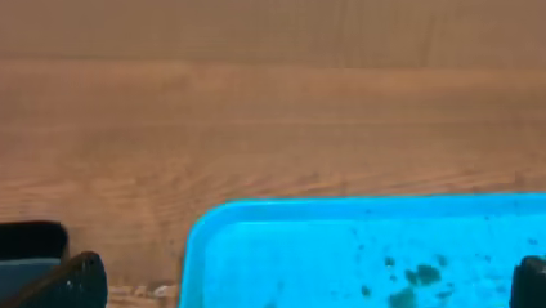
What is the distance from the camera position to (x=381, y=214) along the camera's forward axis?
395 mm

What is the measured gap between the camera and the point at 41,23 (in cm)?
58.0

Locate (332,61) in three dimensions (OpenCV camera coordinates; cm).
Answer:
(9.4, -14.4, 63.9)

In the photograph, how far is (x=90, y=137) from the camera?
477mm

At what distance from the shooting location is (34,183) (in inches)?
16.51

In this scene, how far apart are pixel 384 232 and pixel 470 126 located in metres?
0.240

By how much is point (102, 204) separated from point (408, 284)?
28.1 cm

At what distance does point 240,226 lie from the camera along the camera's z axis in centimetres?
38.3

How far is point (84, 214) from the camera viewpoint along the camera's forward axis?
39.1 centimetres

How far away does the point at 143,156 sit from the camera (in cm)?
45.6

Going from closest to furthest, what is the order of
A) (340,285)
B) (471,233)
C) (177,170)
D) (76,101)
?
(340,285) < (471,233) < (177,170) < (76,101)

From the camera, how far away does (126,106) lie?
0.527m

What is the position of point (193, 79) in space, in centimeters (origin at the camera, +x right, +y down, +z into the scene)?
(-10.8, -10.4, 58.6)

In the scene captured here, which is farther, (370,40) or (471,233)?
(370,40)

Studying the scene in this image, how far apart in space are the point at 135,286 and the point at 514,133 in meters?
0.476

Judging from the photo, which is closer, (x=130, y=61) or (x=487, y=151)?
(x=487, y=151)

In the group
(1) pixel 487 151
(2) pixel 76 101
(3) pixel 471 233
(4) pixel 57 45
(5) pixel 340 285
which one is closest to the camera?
(5) pixel 340 285

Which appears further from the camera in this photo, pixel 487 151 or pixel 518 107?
pixel 518 107

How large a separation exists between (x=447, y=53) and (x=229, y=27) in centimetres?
34.6

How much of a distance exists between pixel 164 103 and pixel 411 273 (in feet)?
1.158

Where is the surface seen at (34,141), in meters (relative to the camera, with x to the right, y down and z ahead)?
(-0.253, -0.015, 0.467)

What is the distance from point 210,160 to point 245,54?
231 mm

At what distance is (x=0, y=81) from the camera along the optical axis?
55.5 cm
